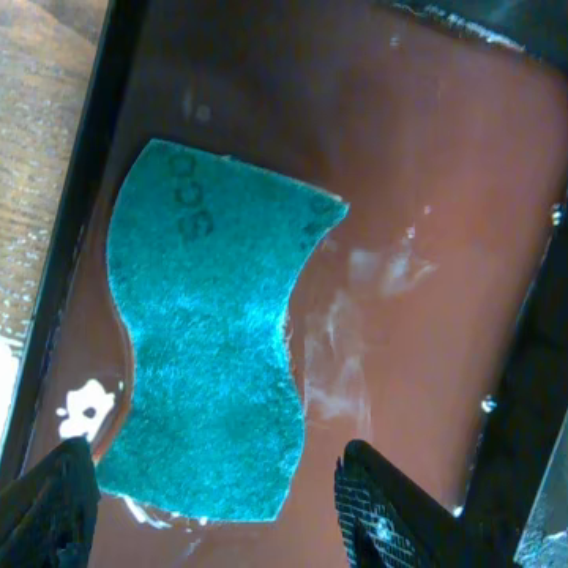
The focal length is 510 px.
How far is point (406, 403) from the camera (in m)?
0.216
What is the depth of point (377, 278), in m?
0.207
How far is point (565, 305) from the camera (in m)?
0.217
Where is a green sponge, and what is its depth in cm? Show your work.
Position in the image: (218, 229)
Endpoints: (173, 511), (239, 162)
Size in the image = sqrt((239 - 173)**2 + (511 - 162)**2) = 355 px
True size ~ 11.6 cm
Depth = focal length * true size / size in the image = 510 * 11.6 / 355 = 16.7 cm
